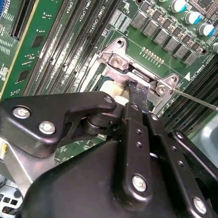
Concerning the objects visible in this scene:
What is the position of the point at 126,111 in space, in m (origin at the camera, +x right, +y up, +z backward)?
(0.011, -0.002, -0.111)

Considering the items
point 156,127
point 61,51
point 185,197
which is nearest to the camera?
point 185,197

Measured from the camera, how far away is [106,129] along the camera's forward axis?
0.113 m

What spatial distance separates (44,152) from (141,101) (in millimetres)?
90

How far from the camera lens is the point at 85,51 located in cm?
14.3

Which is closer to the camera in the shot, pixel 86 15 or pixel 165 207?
pixel 165 207

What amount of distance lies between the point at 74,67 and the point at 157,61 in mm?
69

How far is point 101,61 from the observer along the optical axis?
0.482ft

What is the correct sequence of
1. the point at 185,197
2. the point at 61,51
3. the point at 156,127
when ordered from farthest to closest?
the point at 61,51 > the point at 156,127 > the point at 185,197

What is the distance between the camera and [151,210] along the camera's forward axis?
0.062 meters

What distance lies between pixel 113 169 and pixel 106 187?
10 millimetres

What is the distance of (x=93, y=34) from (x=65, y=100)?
6.9cm

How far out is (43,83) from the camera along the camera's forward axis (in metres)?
0.156

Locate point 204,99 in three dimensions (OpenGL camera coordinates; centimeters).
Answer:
(8.9, 0.9, -16.4)

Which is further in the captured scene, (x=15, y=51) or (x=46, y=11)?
(x=15, y=51)

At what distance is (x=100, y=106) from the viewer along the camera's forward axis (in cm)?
10.4

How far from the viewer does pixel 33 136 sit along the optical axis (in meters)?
0.066

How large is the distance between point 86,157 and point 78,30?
10.1cm

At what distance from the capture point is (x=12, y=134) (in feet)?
0.225

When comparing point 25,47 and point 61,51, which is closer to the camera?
point 25,47

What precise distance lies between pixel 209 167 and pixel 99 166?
0.065m

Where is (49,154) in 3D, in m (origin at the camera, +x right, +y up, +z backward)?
(-0.023, -0.018, -0.072)

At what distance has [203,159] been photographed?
10.3cm
